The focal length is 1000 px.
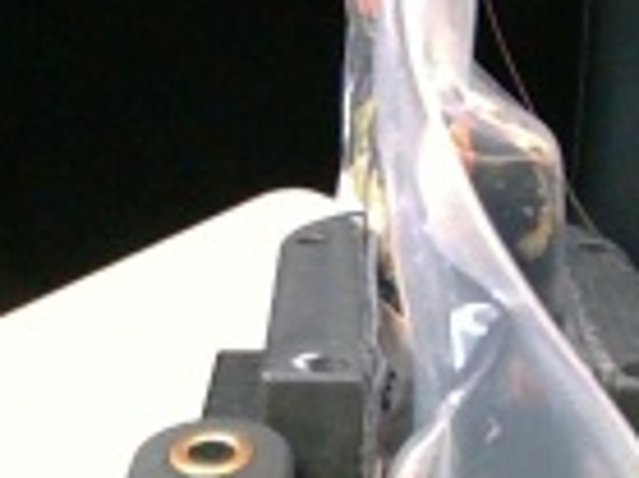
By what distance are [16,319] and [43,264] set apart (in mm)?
647

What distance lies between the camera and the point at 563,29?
1.270 m

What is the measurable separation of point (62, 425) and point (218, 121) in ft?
2.670

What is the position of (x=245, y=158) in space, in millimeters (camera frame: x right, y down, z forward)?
(-91, -101, 1256)

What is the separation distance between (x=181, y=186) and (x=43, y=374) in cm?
76.0

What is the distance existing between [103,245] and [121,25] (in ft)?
0.835

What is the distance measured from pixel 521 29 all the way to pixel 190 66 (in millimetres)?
430

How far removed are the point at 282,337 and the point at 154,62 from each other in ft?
3.533

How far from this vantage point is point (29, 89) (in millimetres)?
1040

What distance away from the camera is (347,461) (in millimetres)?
78

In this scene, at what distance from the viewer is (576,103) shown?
4.335 ft

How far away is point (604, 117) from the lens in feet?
4.253

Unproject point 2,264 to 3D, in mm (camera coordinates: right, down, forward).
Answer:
(-341, 27, 1087)

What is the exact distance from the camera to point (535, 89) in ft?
4.323

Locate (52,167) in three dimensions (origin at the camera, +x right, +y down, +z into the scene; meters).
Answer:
(-0.287, -0.077, 1.088)

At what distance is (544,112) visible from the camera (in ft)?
4.376

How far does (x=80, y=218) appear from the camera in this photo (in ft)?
3.714

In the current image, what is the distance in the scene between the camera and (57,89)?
1060 mm
